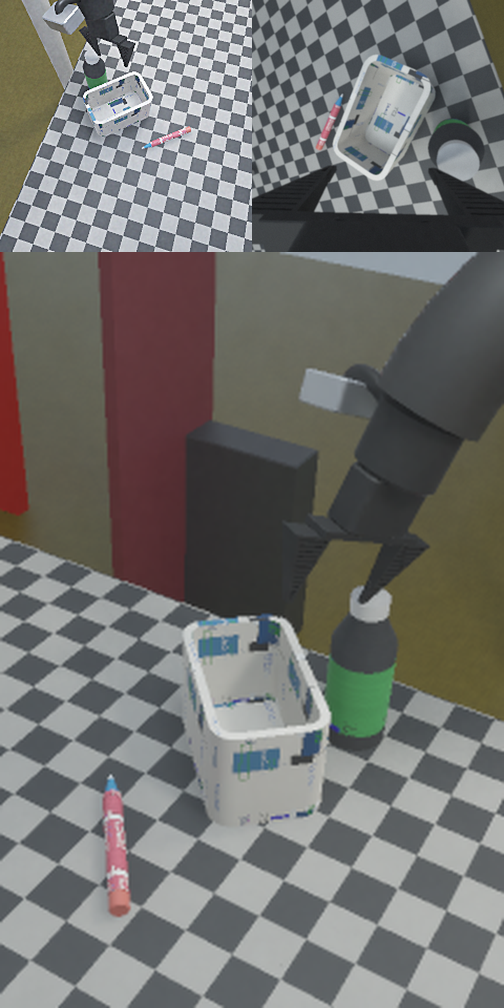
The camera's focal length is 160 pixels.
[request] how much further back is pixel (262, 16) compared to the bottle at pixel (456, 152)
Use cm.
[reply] 25.7cm.
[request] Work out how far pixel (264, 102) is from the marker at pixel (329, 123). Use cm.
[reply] 21.4cm.
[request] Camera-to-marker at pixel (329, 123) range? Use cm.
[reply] 31.7cm.
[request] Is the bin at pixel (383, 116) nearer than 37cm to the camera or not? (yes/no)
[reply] Yes.
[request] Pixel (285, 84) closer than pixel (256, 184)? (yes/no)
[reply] Yes.
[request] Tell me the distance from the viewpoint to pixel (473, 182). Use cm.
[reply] 23.7cm.
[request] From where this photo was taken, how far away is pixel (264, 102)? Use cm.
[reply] 40.7cm.
